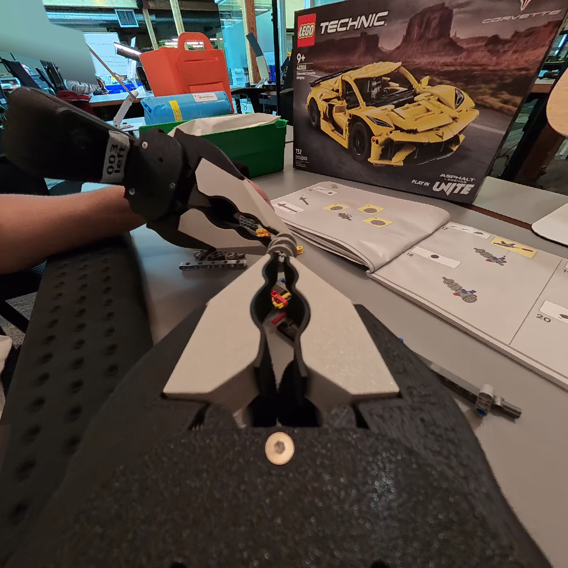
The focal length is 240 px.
the surface at (x=360, y=99) depth (from camera) ... 427 millimeters
the surface at (x=216, y=466) observed depth ... 47 millimeters
the surface at (x=220, y=463) distance from lens ... 47 millimeters
line length the surface at (x=554, y=141) to the surface at (x=220, y=463) ... 2740 millimeters
farther from camera (the surface at (x=158, y=9) vs the surface at (x=90, y=411)) ... the surface at (x=158, y=9)
the surface at (x=82, y=129) depth (from camera) ... 149 millimeters
the surface at (x=90, y=411) to the surface at (x=82, y=129) straight line ... 183 millimeters
